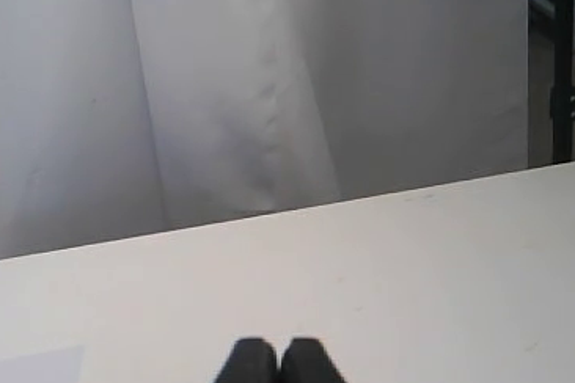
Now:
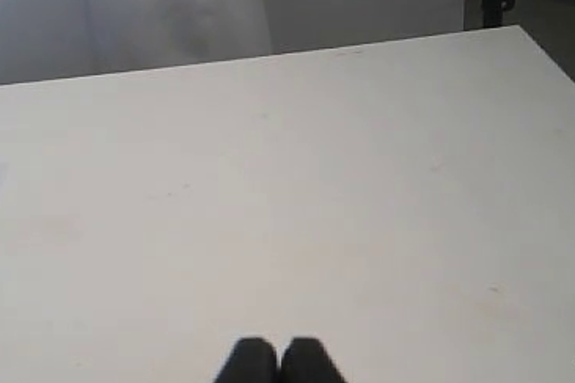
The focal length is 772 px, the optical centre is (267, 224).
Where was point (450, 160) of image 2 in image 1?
[542, 334]
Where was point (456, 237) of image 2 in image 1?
out of view
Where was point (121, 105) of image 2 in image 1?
[193, 268]
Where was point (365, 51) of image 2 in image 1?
[436, 192]
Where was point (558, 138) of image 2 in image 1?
out of view
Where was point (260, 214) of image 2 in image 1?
out of view
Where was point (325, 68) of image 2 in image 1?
[397, 215]
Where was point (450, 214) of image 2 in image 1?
out of view
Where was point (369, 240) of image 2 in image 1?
out of view
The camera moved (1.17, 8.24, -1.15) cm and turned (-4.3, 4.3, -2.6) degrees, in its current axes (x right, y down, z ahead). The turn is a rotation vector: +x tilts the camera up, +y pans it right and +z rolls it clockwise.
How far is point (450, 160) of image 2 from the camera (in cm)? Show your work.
Match in image 1: (542, 334)
Lens distortion: small
Without the rotation = (542, 334) rotated by (4.3, -4.3, 2.6) degrees = (473, 284)
Disparity in y = 284 - 160 = 124 px
Pixels from centre = 284 - 224 = 60 px
Depth = (focal length * move down - pixels from centre * move ahead) / disparity = (772 * 8.24 - 60 * (-1.15)) / 124 = (6361.28 - (-69)) / 124 = 6430.28 / 124 = 51.9 cm
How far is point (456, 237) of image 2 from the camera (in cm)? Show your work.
Match in image 1: out of view, so can't triangulate
Depth: about 44.8 cm
